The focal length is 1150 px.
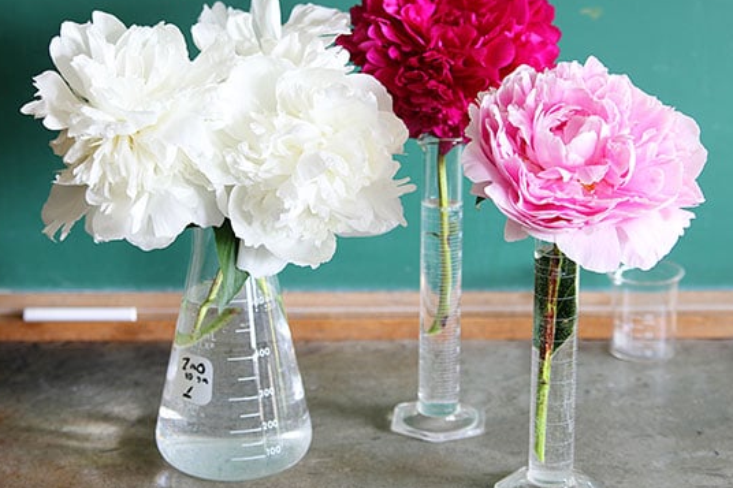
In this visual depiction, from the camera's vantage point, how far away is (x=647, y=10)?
1.29 metres

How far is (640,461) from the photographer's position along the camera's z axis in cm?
107

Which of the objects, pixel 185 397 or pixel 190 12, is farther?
pixel 190 12

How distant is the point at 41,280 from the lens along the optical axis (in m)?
1.39

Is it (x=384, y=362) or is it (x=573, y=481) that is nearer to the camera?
(x=573, y=481)

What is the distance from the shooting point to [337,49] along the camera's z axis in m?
0.95

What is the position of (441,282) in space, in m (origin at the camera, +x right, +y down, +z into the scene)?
(0.07, 0.04, 1.09)

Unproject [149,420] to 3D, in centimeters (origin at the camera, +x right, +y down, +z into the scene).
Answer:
(-22, 18, 118)

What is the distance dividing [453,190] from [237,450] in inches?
12.2

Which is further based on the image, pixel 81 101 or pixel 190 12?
pixel 190 12

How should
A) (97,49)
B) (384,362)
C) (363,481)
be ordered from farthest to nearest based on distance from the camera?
(384,362) > (363,481) > (97,49)

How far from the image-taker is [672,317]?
130 centimetres

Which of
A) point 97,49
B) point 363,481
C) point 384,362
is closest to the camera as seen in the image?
point 97,49

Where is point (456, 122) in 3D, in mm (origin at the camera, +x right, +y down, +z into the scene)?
(76, -104, 982)

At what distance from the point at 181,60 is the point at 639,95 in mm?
348

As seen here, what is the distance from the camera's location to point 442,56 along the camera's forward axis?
96cm

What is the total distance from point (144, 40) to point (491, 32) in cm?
29

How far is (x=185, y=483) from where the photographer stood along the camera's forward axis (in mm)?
1049

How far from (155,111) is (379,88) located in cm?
19

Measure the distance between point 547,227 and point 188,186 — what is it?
0.29 metres

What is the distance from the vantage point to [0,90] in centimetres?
133

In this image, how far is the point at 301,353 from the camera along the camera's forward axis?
4.39ft

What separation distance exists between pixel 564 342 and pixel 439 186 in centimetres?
21
